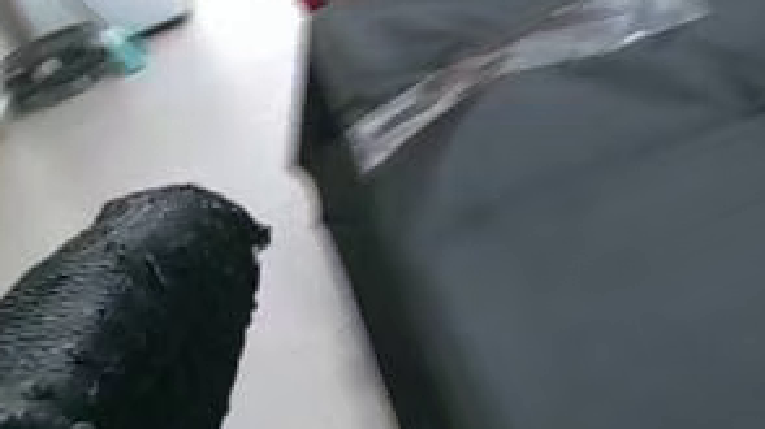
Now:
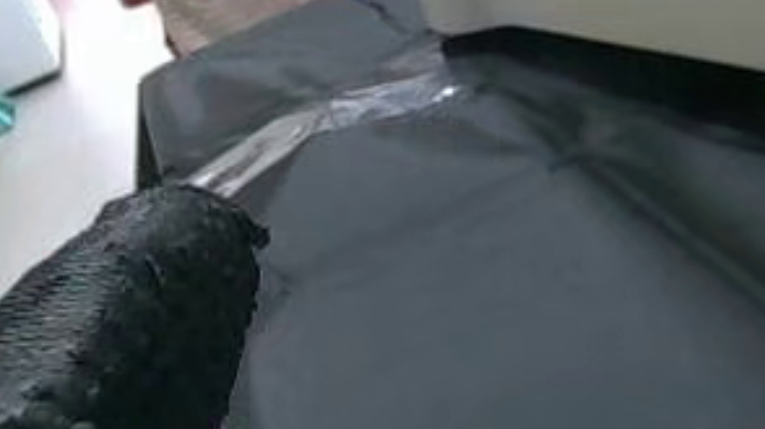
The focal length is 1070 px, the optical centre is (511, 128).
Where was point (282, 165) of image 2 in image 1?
[463, 104]
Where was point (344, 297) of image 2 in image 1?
[548, 228]
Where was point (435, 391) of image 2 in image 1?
[654, 319]
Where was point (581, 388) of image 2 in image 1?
out of view
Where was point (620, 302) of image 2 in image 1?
out of view
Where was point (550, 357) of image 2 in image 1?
out of view
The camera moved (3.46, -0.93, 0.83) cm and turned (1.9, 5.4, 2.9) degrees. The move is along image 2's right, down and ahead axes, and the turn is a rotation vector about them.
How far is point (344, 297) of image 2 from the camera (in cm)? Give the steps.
Same point in image 1: (548, 228)
Lens distortion: small
With the camera's turn undone = (548, 228) rotated by (-1.9, -5.4, -2.9) degrees = (453, 265)
Shift in x = 453 - 344 = 109 px
Pixels from centre = 453 - 511 = -58 px
Depth = (focal length * move right - pixels from centre * move ahead) / shift = (1070 * 3.46 - (-58) * 0.83) / 109 = (3702.2 - (-48.14)) / 109 = 3750.34 / 109 = 34.4 cm
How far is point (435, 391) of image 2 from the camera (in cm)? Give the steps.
Same point in image 1: (654, 319)
Lens distortion: small
With the camera's turn undone = (654, 319) rotated by (-1.9, -5.4, -2.9) degrees = (563, 349)
Shift in x = 563 - 435 = 128 px
Pixels from centre = 563 - 511 = 52 px
Depth = (focal length * move right - pixels from centre * move ahead) / shift = (1070 * 3.46 - 52 * 0.83) / 128 = (3702.2 - 43.16) / 128 = 3659.04 / 128 = 28.6 cm
